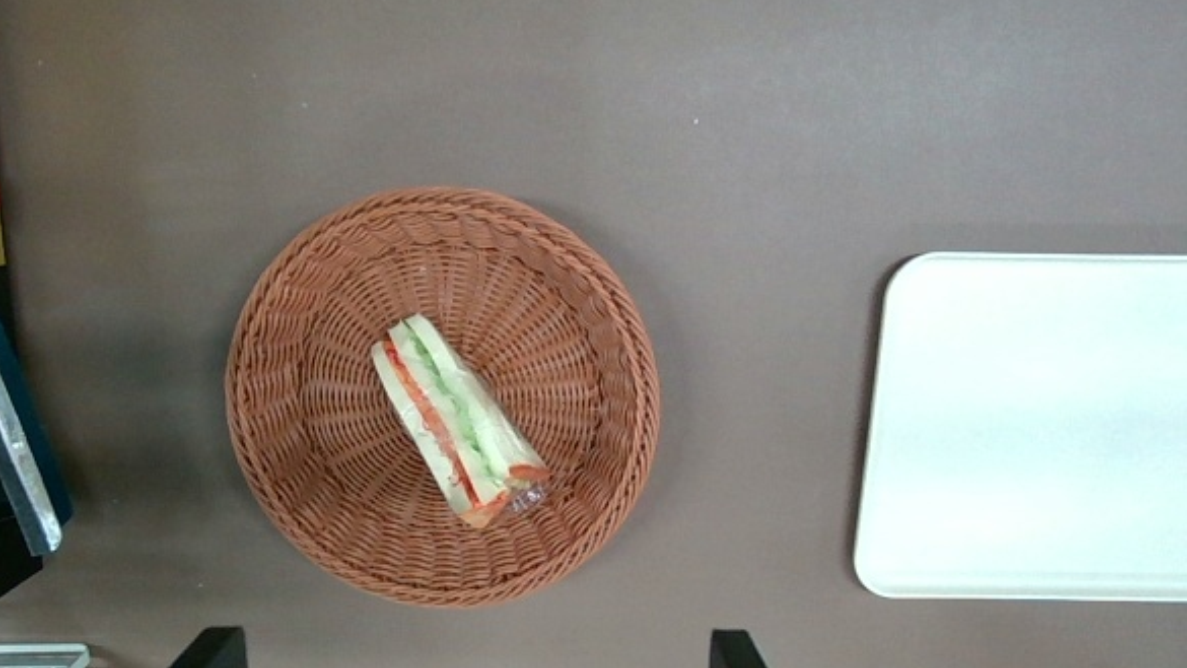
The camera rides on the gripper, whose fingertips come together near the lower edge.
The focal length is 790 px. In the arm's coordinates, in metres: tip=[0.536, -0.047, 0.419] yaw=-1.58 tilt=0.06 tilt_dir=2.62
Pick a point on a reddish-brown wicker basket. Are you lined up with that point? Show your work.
Reddish-brown wicker basket: at (313, 459)
Going straight down, the gripper lands at: (539, 339)
Offset right in the image ≈ -0.168 m
Offset up in the image ≈ -0.090 m
Image right, in the arm's axes = (cos(yaw), sin(yaw)) = (cos(-1.58), sin(-1.58)) = (-0.009, -1.000)
Image up, in the arm's axes = (-sin(yaw), cos(yaw)) = (1.000, -0.009)
Move = offset right × image right + offset up × image up = -0.168 × (-0.009, -1.000) + (-0.090) × (1.000, -0.009) = (-0.088, 0.169) m
New position = tip + move = (0.536, -0.047) + (-0.088, 0.169) = (0.448, 0.122) m
Distance to move = √((-0.088)² + 0.169²) = 0.191 m
Lined up (within 0.02 m)? 0.191 ≥ 0.02, so no
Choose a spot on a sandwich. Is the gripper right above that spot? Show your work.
Sandwich: at (459, 423)
Going straight down, the gripper lands at: (539, 339)
Offset right in the image ≈ -0.048 m
Offset up in the image ≈ -0.040 m
Image right, in the arm's axes = (cos(yaw), sin(yaw)) = (cos(-1.58), sin(-1.58)) = (-0.009, -1.000)
Image up, in the arm's axes = (-sin(yaw), cos(yaw)) = (1.000, -0.009)
Move = offset right × image right + offset up × image up = -0.048 × (-0.009, -1.000) + (-0.040) × (1.000, -0.009) = (-0.040, 0.048) m
New position = tip + move = (0.536, -0.047) + (-0.040, 0.048) = (0.496, 0.001) m
Distance to move = √((-0.040)² + 0.048²) = 0.062 m
Lined up (within 0.02 m)? 0.062 ≥ 0.02, so no
